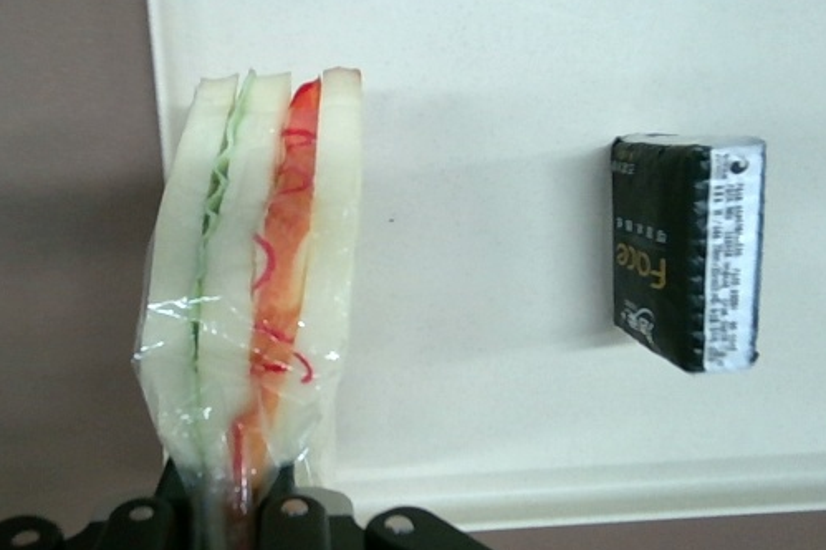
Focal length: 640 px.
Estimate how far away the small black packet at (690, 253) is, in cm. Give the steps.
Physical size ≈ 4.9 cm
Edges: (613, 253), (760, 253)
Size in pixels = 760 − 613 = 147 px
Distance from the camera = focal length × physical size / size in pixels = 640 × 4.9 / 147 = 21.3 cm
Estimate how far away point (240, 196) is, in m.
0.17
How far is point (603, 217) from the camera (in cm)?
24.8
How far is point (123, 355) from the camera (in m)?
0.26
